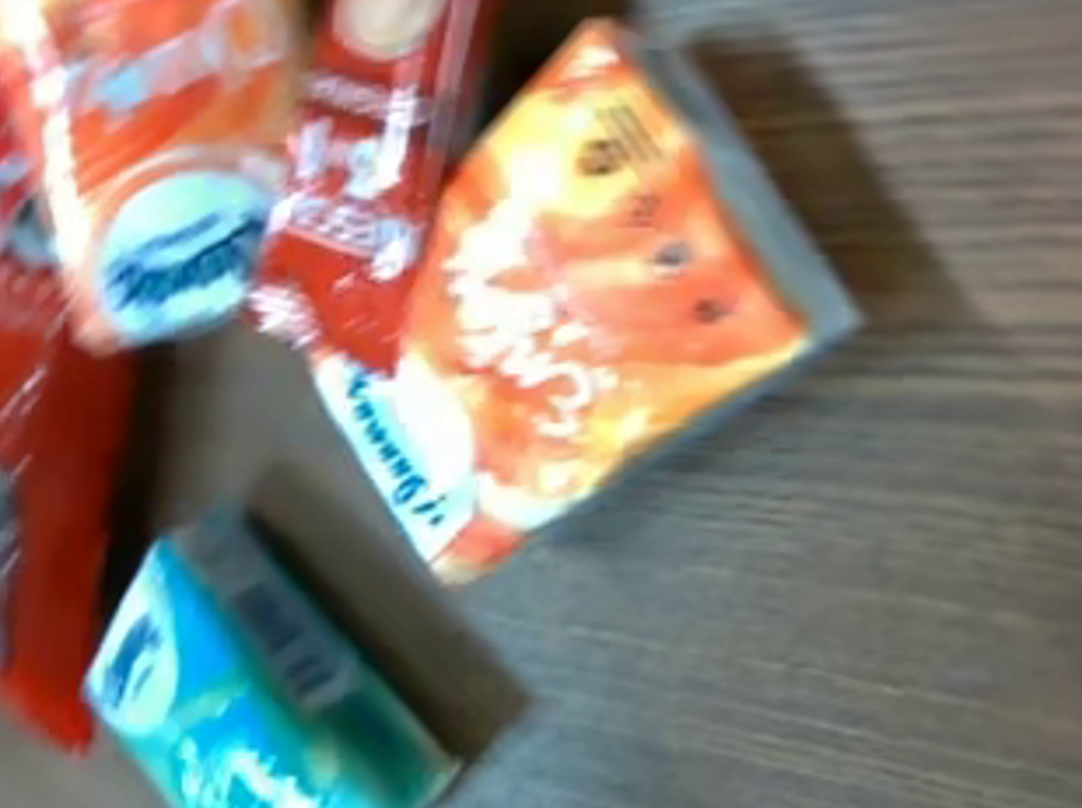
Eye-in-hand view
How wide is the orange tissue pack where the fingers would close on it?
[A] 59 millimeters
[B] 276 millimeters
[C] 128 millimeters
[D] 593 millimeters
A
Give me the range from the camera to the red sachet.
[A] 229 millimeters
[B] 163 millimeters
B
